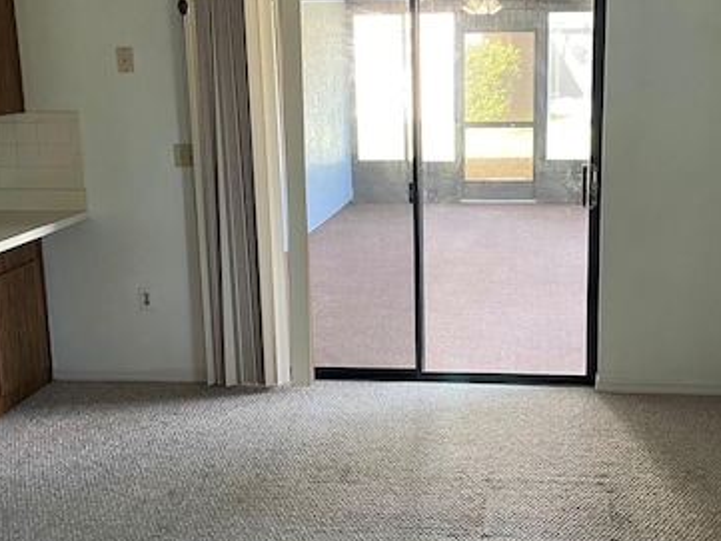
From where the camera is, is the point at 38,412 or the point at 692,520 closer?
the point at 692,520

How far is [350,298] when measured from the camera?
558 cm

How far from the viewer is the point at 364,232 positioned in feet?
18.1

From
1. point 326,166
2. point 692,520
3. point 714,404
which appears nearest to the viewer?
point 692,520

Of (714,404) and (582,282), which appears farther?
(582,282)

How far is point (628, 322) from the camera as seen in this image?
4.25 meters

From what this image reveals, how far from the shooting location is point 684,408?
4.08 metres

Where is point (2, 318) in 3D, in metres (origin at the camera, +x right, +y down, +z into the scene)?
(-1.60, 0.21, 4.29)

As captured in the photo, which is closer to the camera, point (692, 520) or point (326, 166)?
point (692, 520)

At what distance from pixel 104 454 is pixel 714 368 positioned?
2.74 m

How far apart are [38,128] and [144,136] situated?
52 centimetres

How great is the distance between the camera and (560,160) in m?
4.68

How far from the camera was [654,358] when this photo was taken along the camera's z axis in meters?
4.27

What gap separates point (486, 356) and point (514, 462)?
4.25 ft

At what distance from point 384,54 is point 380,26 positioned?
0.14 metres

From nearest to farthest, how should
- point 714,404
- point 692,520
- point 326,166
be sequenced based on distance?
point 692,520, point 714,404, point 326,166

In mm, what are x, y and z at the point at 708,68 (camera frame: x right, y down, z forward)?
(1533, -890, 3918)

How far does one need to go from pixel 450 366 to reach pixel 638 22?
1.93 metres

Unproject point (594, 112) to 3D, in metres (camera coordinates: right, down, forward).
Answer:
(1.06, -0.72, 4.07)

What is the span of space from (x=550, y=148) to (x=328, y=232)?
4.63ft

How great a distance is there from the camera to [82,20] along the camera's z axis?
4.37 m

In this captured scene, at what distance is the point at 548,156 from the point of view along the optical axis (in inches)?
185

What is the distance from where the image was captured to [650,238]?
13.6 feet
